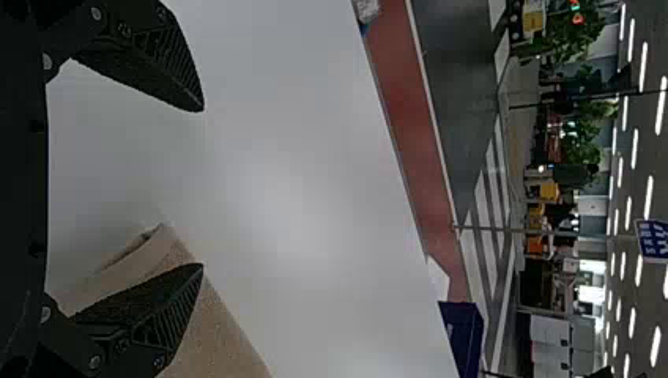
Tell me the distance from the viewpoint to the spot at (104,93). I need it in meters.
About 0.23 metres
Which is farther out, the spot at (456,70) or the spot at (531,293)?
The spot at (531,293)
Compared with the spot at (536,277), is the spot at (120,159) farther from the camera? Return a boolean.
False
Which is the more distant of the spot at (82,263) and the spot at (470,73)?
The spot at (470,73)
Estimate how far the spot at (104,93) lies from the spot at (470,73) in the physical scene. I need it in meters.
About 4.87 metres
distance the spot at (456,70) and the spot at (536,277)
I need it in meters.
About 6.63 metres
